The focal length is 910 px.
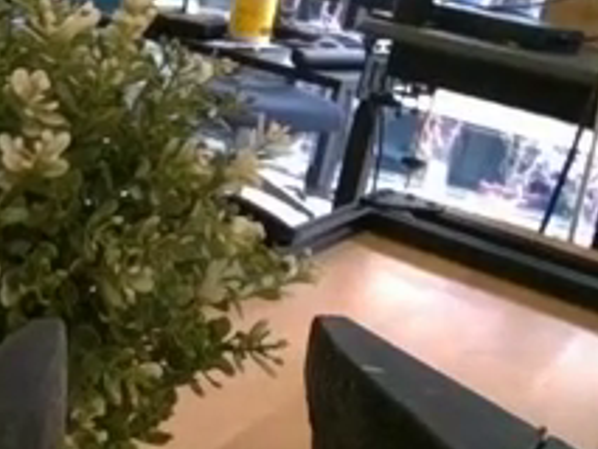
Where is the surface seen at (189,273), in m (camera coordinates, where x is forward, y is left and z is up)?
(0.291, 0.036, -0.016)

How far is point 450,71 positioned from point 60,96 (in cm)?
84.4

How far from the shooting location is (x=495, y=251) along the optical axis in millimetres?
769

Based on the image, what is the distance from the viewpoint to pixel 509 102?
1.04 meters

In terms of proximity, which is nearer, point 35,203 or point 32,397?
point 32,397

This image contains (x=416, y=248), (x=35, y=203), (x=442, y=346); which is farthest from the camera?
(x=416, y=248)

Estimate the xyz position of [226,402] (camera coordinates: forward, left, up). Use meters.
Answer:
(0.494, 0.041, -0.096)

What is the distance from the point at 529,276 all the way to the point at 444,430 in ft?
2.28

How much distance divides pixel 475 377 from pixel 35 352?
0.51 m

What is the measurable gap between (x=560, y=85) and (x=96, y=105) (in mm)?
810

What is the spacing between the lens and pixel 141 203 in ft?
0.93

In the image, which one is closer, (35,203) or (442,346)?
(35,203)

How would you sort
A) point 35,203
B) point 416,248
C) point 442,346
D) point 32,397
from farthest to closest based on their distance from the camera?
point 416,248 → point 442,346 → point 35,203 → point 32,397

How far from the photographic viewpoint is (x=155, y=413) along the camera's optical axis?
27.4 centimetres

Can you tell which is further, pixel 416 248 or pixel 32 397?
pixel 416 248

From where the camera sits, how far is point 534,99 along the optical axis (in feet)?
3.38

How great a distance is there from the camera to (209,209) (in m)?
0.29

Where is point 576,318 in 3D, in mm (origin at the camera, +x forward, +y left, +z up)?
(720, -197, -68)

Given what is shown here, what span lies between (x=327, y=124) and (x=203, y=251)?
5.600 ft

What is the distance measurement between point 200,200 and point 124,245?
0.04 meters

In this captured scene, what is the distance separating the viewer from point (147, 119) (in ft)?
0.96

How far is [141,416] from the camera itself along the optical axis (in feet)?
0.89

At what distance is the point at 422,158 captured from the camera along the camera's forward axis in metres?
2.98
